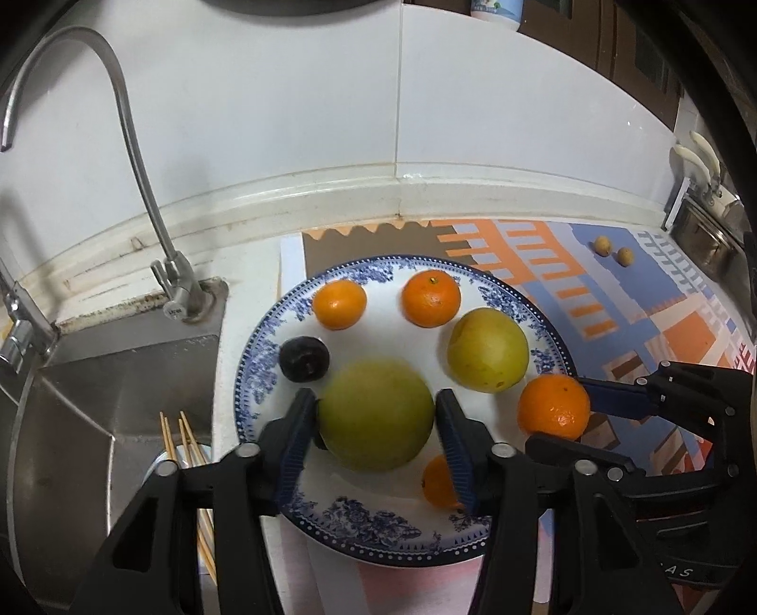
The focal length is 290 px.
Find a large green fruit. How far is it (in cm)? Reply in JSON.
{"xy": [374, 406], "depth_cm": 9.1}
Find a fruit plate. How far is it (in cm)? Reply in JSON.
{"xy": [372, 517], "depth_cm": 11.3}
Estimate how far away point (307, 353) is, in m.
0.158
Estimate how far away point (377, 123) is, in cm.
23.7
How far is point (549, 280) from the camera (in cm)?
24.5
